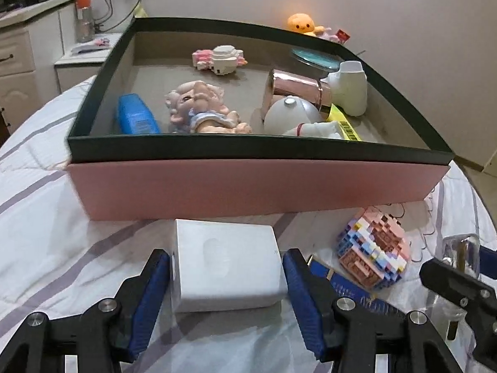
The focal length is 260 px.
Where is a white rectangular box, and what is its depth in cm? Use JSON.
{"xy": [225, 268], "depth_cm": 10.3}
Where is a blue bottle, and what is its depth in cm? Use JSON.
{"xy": [135, 113], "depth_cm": 17.3}
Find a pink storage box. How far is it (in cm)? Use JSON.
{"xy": [258, 185], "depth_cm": 13.4}
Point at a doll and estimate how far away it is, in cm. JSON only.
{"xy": [205, 110], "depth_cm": 15.7}
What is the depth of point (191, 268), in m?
0.099
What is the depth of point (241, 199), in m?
0.141
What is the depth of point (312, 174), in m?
0.135
